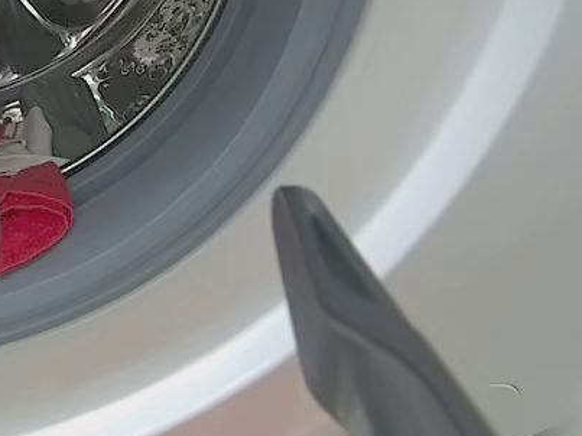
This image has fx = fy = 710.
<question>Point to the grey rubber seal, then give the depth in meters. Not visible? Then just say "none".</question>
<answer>(207, 185), 0.28 m</answer>
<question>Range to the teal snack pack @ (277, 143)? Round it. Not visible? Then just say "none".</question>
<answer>none</answer>
